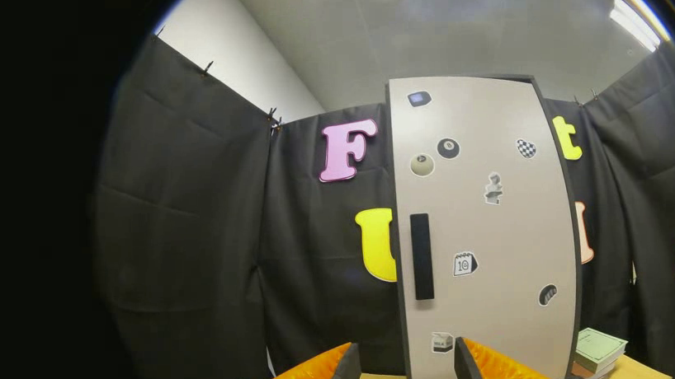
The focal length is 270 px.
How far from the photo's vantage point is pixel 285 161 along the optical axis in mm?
1484

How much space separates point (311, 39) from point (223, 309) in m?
2.999

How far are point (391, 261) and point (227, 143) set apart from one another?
1091 mm

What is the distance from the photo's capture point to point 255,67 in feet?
7.967

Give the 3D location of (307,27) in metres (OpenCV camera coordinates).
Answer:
(-0.484, -2.035, 2.407)

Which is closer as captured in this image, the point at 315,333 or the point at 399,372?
the point at 399,372

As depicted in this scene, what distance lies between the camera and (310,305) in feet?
3.493

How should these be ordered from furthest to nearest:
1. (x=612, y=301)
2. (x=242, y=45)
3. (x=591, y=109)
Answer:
1. (x=242, y=45)
2. (x=591, y=109)
3. (x=612, y=301)

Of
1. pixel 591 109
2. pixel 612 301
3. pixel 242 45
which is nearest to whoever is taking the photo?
pixel 612 301

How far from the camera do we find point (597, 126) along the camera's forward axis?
2.481ft

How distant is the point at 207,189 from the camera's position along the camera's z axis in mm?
1181

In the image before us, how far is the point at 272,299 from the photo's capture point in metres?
1.200

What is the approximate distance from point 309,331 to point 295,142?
1.126 meters

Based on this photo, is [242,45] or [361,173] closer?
[361,173]

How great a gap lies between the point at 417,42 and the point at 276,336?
3.137 metres

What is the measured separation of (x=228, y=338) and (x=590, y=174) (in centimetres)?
186.2

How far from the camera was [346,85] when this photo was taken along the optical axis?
3314mm

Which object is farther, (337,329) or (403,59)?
(403,59)

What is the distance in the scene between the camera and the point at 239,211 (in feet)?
4.342

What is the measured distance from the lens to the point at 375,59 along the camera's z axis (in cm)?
276.7

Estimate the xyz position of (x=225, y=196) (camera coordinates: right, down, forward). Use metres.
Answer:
(-0.581, 0.026, 1.271)

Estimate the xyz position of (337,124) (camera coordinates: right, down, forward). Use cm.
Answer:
(-1.6, -39.9, 140.3)

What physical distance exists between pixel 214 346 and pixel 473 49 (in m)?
3.468
